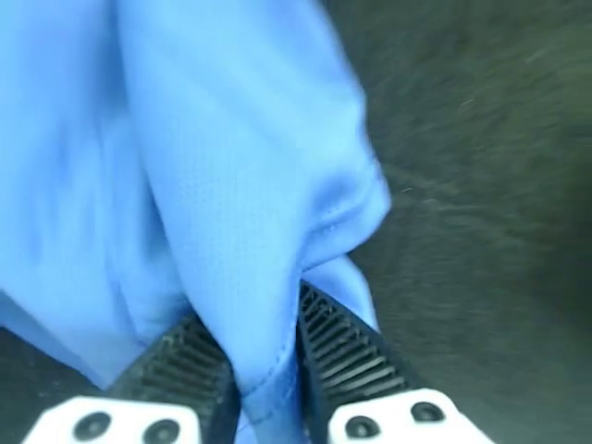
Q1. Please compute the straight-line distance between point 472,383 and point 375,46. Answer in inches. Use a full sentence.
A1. A string stretched from point 472,383 to point 375,46 would measure 5.7 inches.

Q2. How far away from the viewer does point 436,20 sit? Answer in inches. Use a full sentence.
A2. Along the camera's viewing axis, point 436,20 is 6.3 inches out.

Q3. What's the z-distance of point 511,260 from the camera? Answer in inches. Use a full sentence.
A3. In this image, the depth of point 511,260 is roughly 6.8 inches.

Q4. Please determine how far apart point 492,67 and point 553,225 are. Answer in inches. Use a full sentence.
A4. Point 492,67 and point 553,225 are 2.7 inches apart.

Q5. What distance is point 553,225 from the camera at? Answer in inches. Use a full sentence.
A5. The range from the camera to point 553,225 is 6.7 inches.

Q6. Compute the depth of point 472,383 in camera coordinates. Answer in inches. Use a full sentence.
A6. As far as I can tell, point 472,383 is 7.1 inches from the camera.

